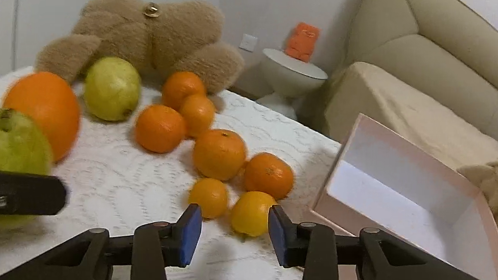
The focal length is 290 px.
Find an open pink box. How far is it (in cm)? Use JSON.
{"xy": [425, 192], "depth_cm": 32.2}
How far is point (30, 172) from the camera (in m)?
0.112
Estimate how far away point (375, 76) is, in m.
1.101
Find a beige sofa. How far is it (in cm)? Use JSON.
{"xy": [444, 56], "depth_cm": 124.3}
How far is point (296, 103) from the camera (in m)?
1.675
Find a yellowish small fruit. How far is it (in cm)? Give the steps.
Pixel: (253, 213)
Edges: (243, 235), (258, 191)
Span in pixels = √((258 − 243)² + (235 − 191)²) = 46 px
Physical span ≈ 3.4 cm
Distance from the camera = focal length × physical span ÷ span in pixels = 290 × 3.4 ÷ 46 = 21.4 cm
